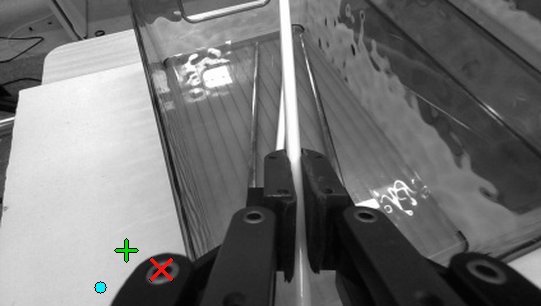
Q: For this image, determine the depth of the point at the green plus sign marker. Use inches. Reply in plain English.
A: Depth: 6.9 in.
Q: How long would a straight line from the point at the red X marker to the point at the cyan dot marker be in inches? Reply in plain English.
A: Roughly 5.6 in.
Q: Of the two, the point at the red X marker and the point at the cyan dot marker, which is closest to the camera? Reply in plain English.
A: The point at the red X marker is nearer.
